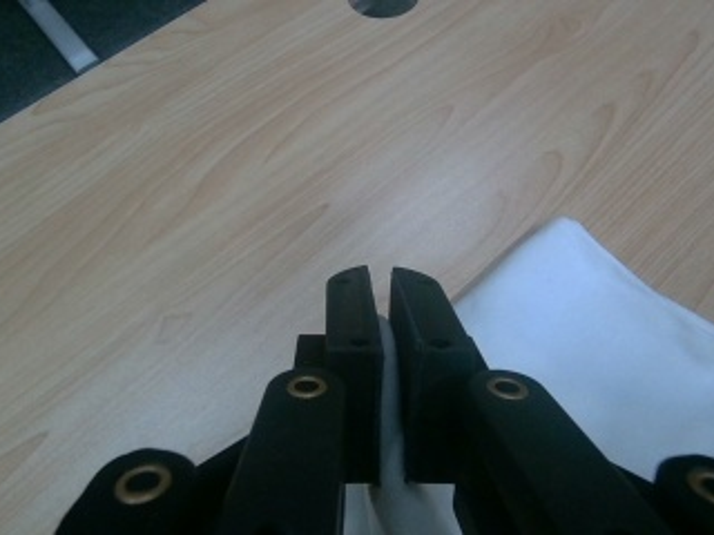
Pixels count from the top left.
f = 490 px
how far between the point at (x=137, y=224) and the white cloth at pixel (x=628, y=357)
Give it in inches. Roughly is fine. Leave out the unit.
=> 10
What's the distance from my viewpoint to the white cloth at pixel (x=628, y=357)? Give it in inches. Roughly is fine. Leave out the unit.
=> 9
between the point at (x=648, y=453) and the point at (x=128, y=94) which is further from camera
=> point at (x=128, y=94)
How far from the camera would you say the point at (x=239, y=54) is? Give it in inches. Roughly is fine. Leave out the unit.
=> 12
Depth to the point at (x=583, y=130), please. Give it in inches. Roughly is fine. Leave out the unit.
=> 11
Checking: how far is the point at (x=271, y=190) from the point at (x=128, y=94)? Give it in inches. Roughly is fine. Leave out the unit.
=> 5
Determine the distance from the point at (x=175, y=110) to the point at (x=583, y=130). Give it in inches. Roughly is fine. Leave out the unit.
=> 10
